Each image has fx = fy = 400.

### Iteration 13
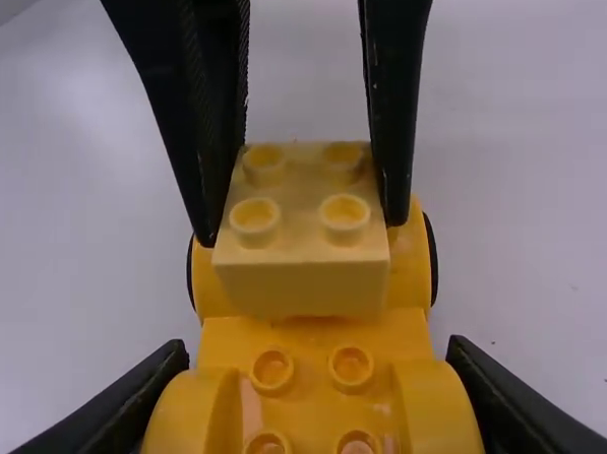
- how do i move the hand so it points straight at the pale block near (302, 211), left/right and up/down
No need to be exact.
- Just 3 mm to the left and 38 mm up.

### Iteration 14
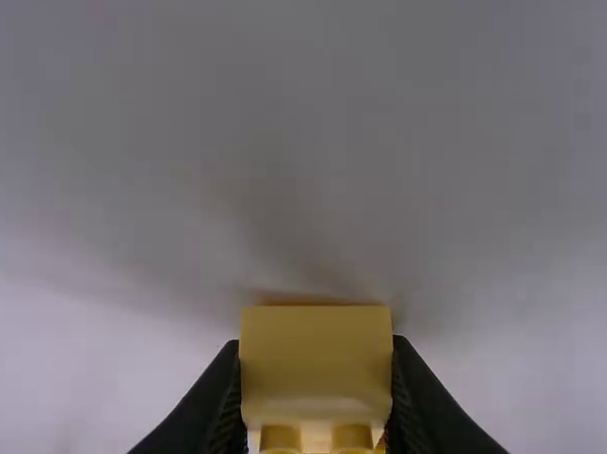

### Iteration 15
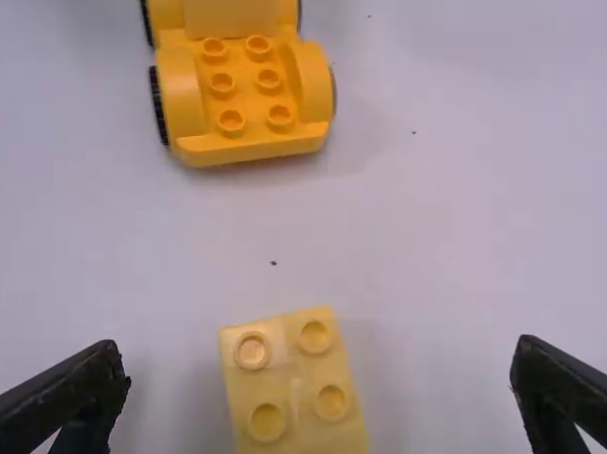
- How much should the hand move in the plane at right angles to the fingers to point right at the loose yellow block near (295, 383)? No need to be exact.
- Go 6 mm to the left and 9 mm down.

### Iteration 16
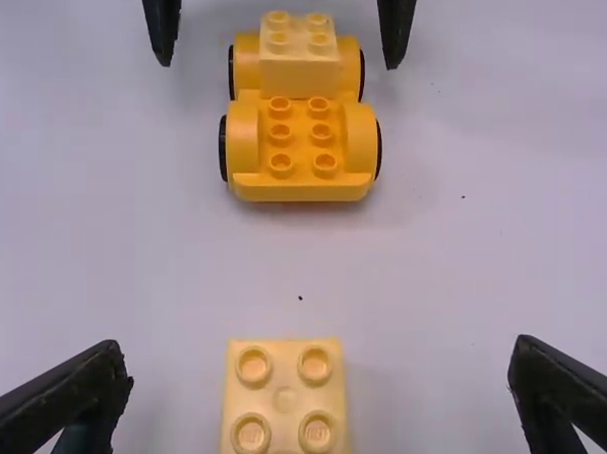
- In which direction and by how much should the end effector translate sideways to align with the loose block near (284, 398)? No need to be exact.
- Maybe 9 mm to the left.

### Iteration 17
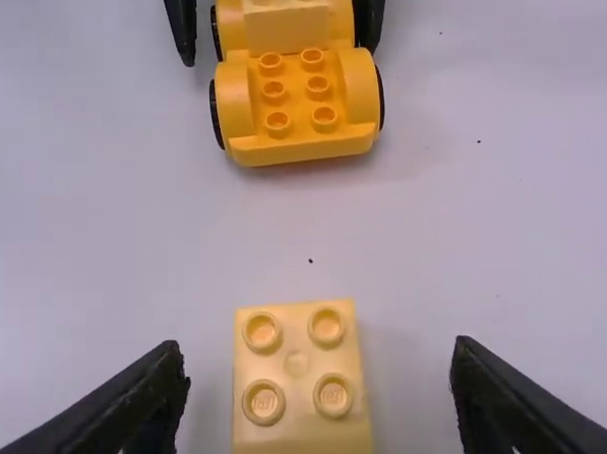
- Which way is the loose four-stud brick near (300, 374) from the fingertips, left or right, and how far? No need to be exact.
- It's 4 mm to the left.
